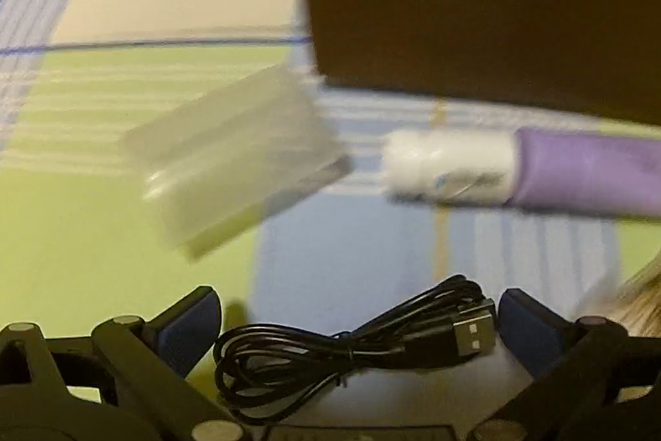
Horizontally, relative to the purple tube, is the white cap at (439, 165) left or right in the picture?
left
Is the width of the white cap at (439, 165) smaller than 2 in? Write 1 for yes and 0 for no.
1
